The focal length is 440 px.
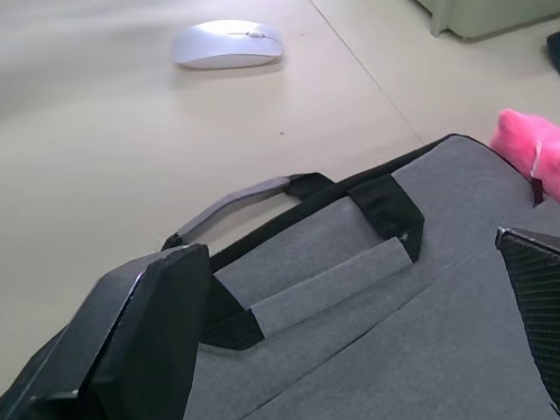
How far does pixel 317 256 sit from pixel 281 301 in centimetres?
3.9

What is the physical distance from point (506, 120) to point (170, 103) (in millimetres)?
292

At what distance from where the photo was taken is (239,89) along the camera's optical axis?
0.436m

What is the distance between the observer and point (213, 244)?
33.2 cm

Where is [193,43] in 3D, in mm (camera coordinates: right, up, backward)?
(-86, 166, -450)

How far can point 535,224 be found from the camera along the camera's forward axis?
11.64 inches

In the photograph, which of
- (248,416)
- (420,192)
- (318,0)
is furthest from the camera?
(318,0)

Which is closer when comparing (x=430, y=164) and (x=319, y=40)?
(x=430, y=164)

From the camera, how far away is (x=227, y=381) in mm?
234

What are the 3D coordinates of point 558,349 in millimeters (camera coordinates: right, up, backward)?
(51, -26, -77)

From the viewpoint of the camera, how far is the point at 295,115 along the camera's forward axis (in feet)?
1.373

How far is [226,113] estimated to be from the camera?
0.415m

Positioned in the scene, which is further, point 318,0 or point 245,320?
point 318,0

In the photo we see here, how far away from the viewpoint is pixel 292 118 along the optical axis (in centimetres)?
41.6

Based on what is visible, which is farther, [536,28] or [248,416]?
[536,28]

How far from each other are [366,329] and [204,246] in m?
0.169

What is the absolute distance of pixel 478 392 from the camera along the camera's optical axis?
0.755 ft

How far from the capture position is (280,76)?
450 mm

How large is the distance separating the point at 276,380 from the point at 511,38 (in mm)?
492

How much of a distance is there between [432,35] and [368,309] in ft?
1.256

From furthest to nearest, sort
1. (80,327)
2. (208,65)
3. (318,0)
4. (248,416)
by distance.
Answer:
(318,0) > (208,65) > (248,416) > (80,327)

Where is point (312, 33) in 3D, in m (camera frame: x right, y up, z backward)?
(0.037, 0.198, -0.496)

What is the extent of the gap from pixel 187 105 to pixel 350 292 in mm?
252
